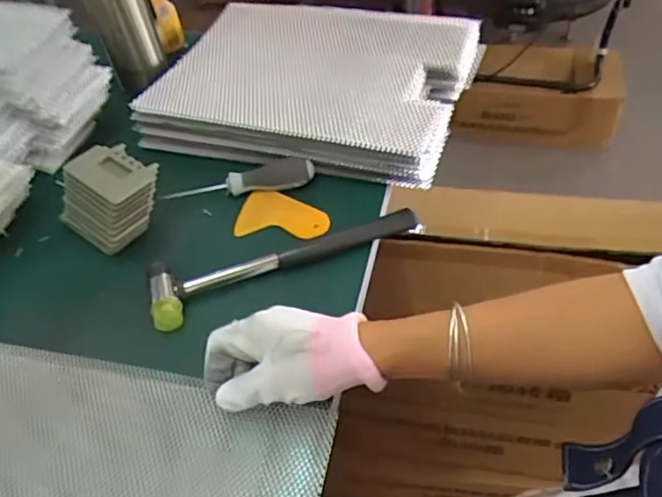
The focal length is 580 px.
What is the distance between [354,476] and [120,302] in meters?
0.60

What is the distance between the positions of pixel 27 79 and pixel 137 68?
17.0cm

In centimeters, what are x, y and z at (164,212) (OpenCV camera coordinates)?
(-16.5, -3.5, 57.1)

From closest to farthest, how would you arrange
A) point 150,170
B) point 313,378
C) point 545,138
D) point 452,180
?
point 313,378 < point 150,170 < point 545,138 < point 452,180

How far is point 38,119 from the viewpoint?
1.956ft

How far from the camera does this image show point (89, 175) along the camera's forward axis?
0.51 m

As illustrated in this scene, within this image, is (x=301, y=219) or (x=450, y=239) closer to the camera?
(x=301, y=219)

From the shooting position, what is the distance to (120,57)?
70.8cm

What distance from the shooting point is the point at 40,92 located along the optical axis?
58.6 cm

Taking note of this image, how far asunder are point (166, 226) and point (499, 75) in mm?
1295

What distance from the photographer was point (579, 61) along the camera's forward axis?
1710mm

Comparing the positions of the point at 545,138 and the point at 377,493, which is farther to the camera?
the point at 545,138

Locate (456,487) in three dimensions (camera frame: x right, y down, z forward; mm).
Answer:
(205, 392, 945)

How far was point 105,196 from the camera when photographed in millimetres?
494

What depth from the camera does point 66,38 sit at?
0.60 m

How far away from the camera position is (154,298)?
1.596 ft

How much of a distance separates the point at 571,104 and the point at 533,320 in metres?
1.41

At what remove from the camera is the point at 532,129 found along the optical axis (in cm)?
170.7

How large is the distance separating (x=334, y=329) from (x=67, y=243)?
1.056 ft

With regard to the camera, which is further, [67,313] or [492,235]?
[492,235]

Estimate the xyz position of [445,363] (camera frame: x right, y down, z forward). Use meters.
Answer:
(0.076, 0.076, 0.381)

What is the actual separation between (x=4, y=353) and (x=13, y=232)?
177 millimetres

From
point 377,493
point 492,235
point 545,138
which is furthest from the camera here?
point 545,138
